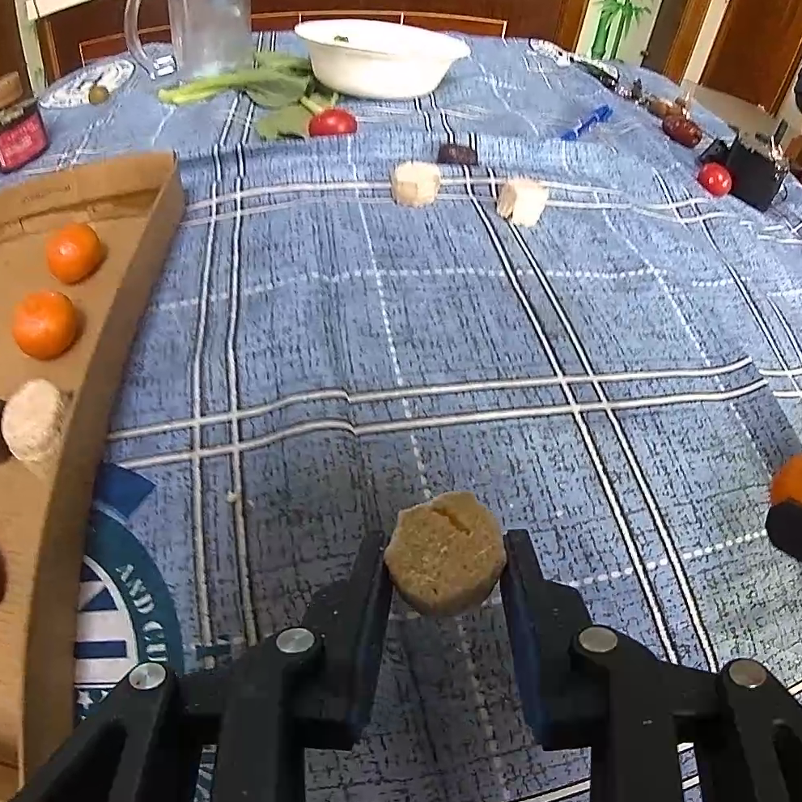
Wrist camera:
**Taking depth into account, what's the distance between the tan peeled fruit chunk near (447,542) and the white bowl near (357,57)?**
Approximately 37 cm.

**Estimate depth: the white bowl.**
The depth is 30 cm.

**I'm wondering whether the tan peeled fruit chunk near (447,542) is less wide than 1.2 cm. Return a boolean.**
False

